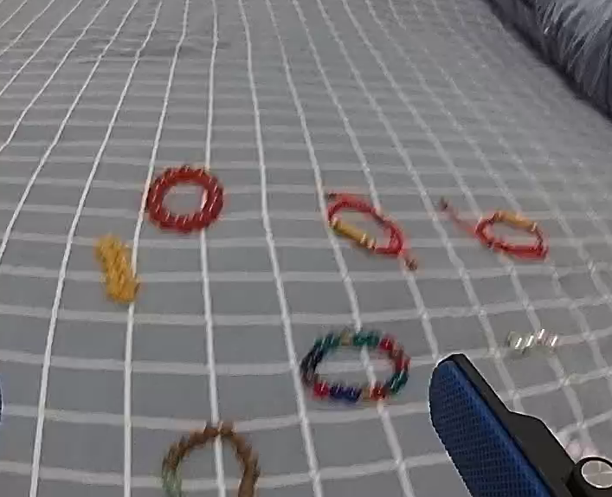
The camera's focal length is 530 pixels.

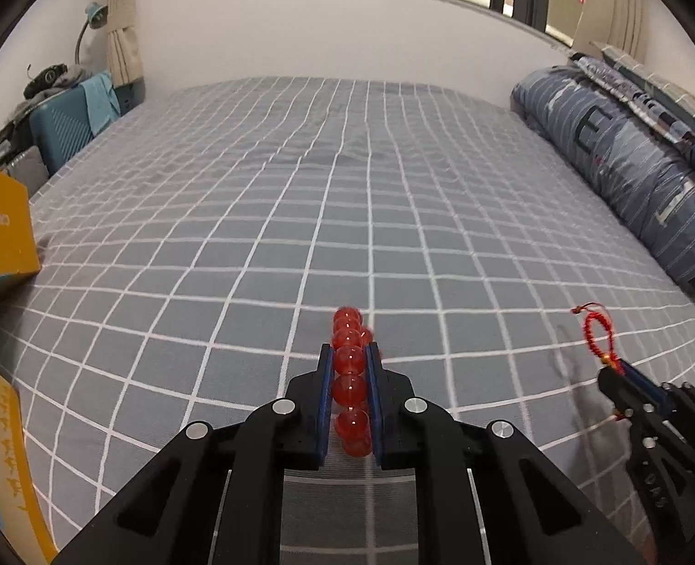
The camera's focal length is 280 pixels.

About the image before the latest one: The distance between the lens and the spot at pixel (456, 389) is 4.1 inches.
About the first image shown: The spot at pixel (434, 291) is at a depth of 15.4 inches.
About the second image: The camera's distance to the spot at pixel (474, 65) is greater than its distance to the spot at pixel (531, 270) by 17.6 inches.
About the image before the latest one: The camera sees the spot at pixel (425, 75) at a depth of 29.4 inches.
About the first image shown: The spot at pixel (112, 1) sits 31.5 inches from the camera.
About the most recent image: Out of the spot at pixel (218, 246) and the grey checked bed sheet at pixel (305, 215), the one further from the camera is the grey checked bed sheet at pixel (305, 215).
